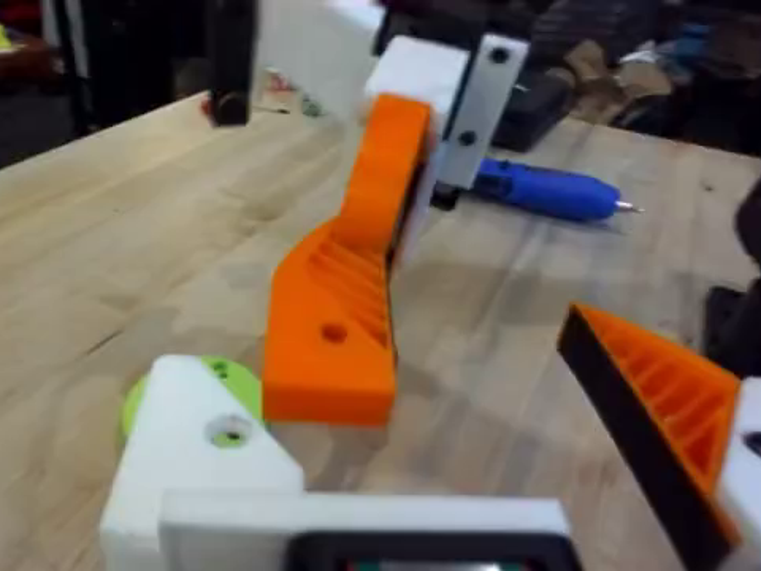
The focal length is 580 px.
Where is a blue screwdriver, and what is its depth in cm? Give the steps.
Pixel: (565, 195)
Edges: (553, 216), (562, 171)
Size in pixels = √((562 - 553)² + (216 - 171)²) = 46 px
Real size ≈ 4.6 cm
Depth = focal length · real size / size in pixels = 580 · 4.6 / 46 = 58.0 cm
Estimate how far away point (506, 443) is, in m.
0.37
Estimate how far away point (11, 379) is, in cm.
39.5
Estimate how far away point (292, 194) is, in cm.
63.6
